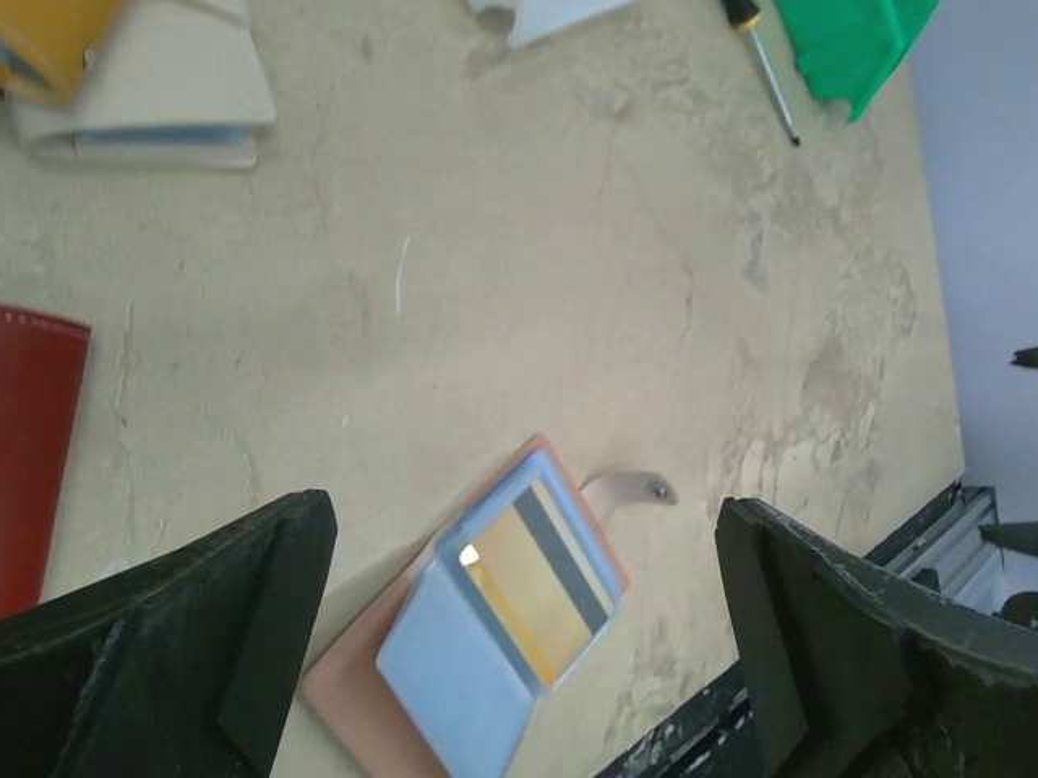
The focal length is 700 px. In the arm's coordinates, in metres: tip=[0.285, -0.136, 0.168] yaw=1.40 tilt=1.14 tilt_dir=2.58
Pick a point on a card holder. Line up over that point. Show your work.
Card holder: at (17, 41)
Where the gripper would land: (274, 505)
Offset right in the picture ~ -0.094 m
Offset up in the picture ~ 0.119 m
Picture right, in the arm's axes = (cos(yaw), sin(yaw)) = (cos(1.40), sin(1.40)) = (0.170, 0.985)
Picture up, in the arm's axes = (-sin(yaw), cos(yaw)) = (-0.985, 0.170)
Move = offset right * picture right + offset up * picture up = -0.094 * (0.170, 0.985) + 0.119 * (-0.985, 0.170) = (-0.133, -0.072) m
Goal = tip + move = (0.285, -0.136) + (-0.133, -0.072) = (0.152, -0.208) m
Length of the move = sqrt((-0.133)**2 + (-0.072)**2) = 0.151 m
Lined up before the move (within 0.02 m)? 0.151 >= 0.02, so no
